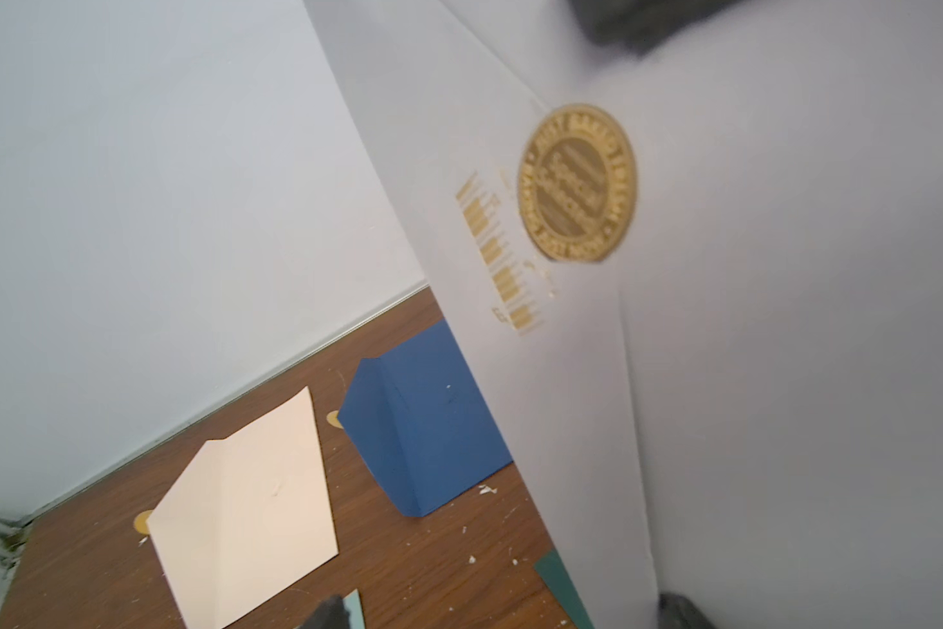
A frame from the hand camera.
(1) After releasing the blue envelope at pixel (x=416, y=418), which way in the camera image should the wrist move to get to the gold seal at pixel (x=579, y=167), left or right?
Solution: Right.
(2) Which way, left or right in the image, would the gold seal be shoved if the blue envelope were pushed straight into it?
Solution: Right.
(3) Using a camera frame where z increases straight out from the lens, is the z value of the blue envelope smaller than that of the gold seal?
Solution: No.
(4) Would the gold seal need a longer hook than the blue envelope to pull it in to the camera?
Solution: No.
